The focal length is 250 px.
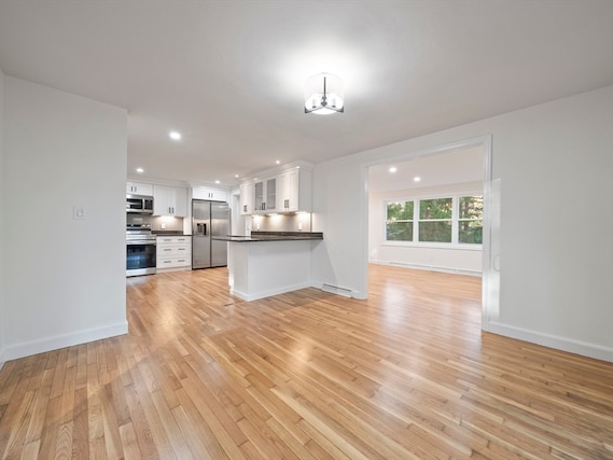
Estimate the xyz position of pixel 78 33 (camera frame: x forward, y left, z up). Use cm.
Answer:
(166, 147, 127)

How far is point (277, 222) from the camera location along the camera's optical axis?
5.88 m

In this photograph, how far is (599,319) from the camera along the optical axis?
216 centimetres

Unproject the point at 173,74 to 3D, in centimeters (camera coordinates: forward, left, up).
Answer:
(207, 108, 127)

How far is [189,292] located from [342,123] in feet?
12.2

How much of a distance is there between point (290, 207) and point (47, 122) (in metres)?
3.30

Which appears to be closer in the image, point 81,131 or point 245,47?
point 245,47

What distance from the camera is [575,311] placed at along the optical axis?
89.4 inches

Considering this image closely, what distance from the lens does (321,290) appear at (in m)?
4.64

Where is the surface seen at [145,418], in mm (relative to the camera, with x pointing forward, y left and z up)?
(1491, 936, -1104)

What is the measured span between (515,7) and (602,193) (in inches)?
74.6

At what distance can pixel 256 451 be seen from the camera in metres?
1.26

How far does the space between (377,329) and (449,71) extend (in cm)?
255

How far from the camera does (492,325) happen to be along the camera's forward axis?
272cm

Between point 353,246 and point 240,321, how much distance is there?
2116 millimetres

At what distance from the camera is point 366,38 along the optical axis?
1617 millimetres

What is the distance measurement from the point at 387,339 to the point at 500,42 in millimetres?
2582

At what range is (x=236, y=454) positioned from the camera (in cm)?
125

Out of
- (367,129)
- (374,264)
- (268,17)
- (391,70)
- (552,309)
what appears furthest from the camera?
(374,264)

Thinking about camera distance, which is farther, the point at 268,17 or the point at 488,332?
the point at 488,332

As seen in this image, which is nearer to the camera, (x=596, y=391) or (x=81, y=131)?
(x=596, y=391)

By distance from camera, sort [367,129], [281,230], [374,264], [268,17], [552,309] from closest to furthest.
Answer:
1. [268,17]
2. [552,309]
3. [367,129]
4. [281,230]
5. [374,264]

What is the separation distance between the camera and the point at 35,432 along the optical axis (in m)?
1.40
